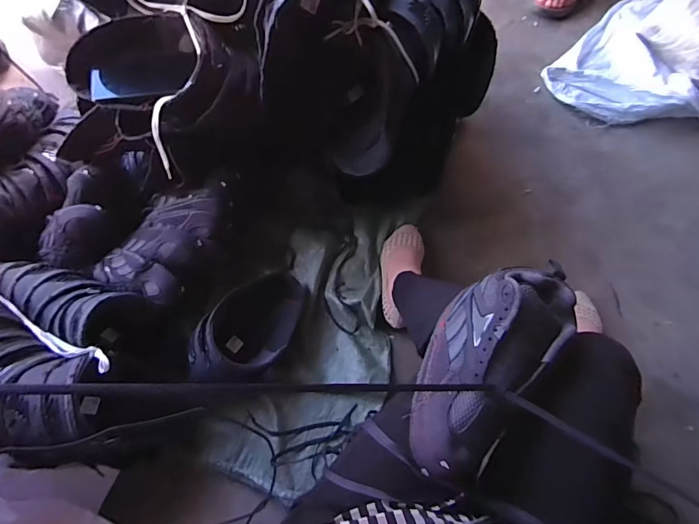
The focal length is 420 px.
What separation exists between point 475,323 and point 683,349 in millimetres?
986

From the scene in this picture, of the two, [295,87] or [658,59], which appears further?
[658,59]

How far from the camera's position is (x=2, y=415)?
590 mm

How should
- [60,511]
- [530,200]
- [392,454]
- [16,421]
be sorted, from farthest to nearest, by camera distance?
[530,200]
[60,511]
[16,421]
[392,454]

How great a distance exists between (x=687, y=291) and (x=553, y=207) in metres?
0.399

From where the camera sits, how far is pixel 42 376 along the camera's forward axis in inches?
24.49

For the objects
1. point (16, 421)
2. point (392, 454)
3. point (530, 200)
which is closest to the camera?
point (392, 454)

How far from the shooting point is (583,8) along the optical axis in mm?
1341

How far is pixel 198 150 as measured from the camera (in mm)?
784

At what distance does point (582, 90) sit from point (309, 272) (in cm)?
98.1

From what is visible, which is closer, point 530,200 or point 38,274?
point 38,274

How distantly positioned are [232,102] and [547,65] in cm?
97.0

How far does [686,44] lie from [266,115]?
1167mm

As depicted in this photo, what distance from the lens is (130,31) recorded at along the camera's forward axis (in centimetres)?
66.2

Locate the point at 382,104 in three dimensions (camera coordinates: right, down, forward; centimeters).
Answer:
(5.5, -26.0, 68.6)

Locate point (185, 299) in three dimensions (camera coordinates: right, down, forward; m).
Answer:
(-0.314, 0.071, 0.798)

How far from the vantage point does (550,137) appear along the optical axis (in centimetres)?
111.0

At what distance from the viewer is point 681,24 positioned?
1125 millimetres

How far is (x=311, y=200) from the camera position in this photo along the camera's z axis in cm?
93.7

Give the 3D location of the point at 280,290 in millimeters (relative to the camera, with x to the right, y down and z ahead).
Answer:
(-151, 63, 918)

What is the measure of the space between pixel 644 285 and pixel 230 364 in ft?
3.446

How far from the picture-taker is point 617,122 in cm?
117.5

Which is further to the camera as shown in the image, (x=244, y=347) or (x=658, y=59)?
(x=658, y=59)
